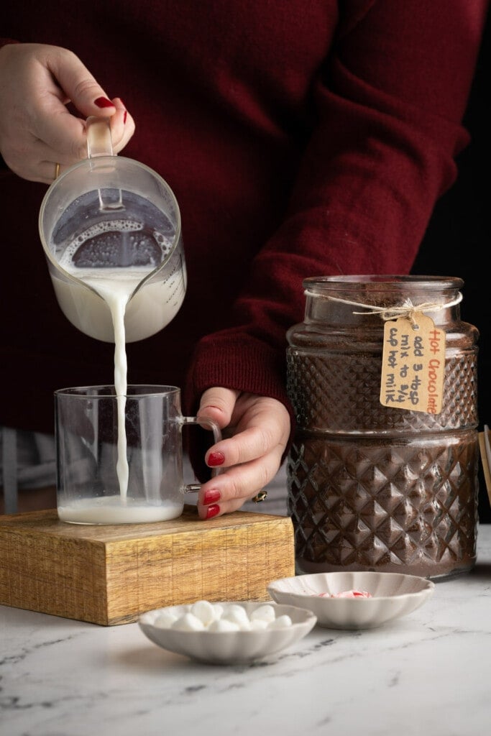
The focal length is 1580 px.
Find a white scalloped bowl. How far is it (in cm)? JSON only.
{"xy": [228, 640], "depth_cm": 92.0}
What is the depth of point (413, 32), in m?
1.40
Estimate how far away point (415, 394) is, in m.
1.11
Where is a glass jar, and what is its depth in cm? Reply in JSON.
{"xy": [377, 445], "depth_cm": 111.5}
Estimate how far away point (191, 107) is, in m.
1.42
